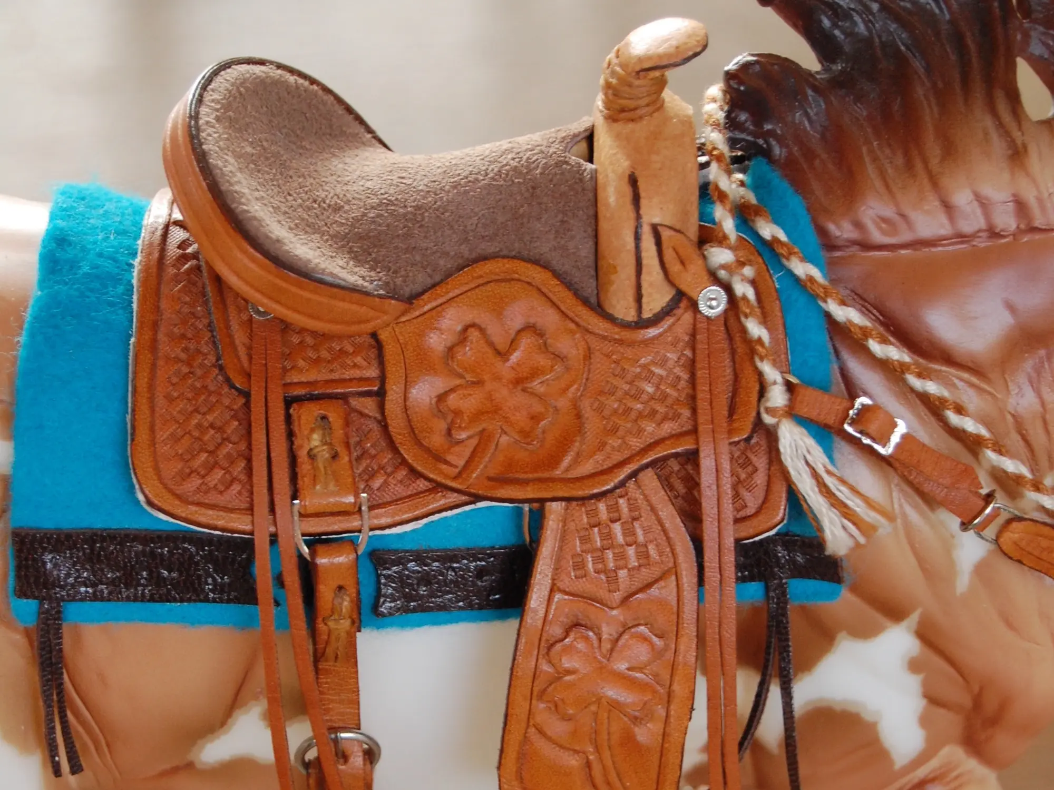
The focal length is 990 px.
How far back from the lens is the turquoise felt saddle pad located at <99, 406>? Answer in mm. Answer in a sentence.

The turquoise felt saddle pad located at <99, 406> is at a depth of 102 millimetres.

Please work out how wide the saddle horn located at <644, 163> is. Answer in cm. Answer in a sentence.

The real width of the saddle horn located at <644, 163> is roughly 1 centimetre.

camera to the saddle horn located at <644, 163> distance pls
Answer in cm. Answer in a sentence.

Looking through the camera, the saddle horn located at <644, 163> is about 10 centimetres away.

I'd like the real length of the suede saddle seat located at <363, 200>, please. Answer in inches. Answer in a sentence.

The span of the suede saddle seat located at <363, 200> along its longest direction is 2 inches.

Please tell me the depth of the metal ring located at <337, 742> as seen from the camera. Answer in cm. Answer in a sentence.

Relative to the camera, the metal ring located at <337, 742> sits at a depth of 11 centimetres.

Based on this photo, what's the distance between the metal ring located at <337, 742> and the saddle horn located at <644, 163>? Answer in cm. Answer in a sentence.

The metal ring located at <337, 742> and the saddle horn located at <644, 163> are 7 centimetres apart.

